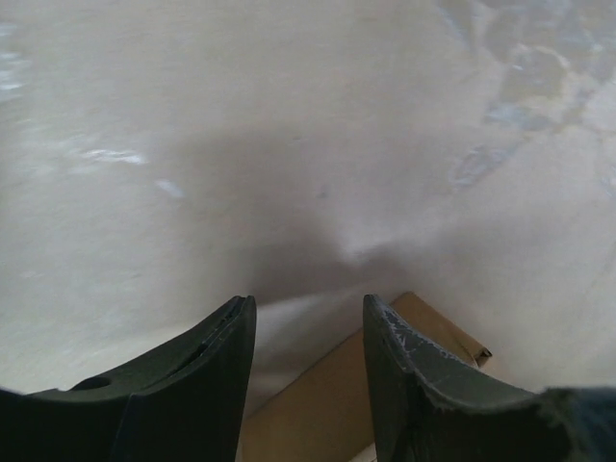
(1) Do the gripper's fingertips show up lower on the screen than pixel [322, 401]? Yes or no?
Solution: no
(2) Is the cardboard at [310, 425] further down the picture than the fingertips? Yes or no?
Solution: yes
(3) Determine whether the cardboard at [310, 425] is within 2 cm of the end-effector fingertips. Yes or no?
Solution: no
